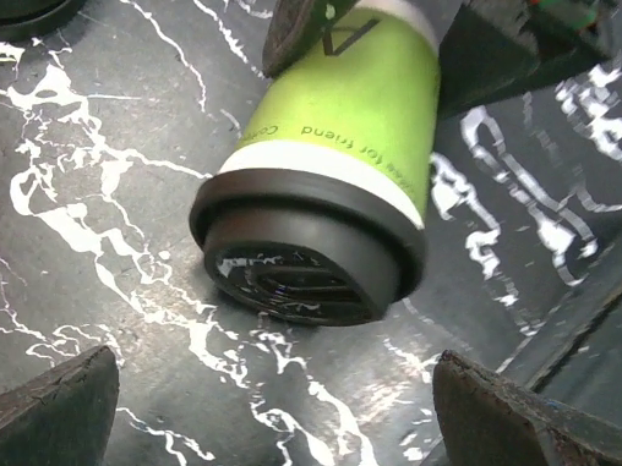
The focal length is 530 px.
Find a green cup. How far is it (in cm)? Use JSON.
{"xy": [309, 210], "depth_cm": 16.6}
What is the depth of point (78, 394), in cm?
12.0
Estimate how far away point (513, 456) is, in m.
0.099
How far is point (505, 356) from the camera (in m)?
0.254
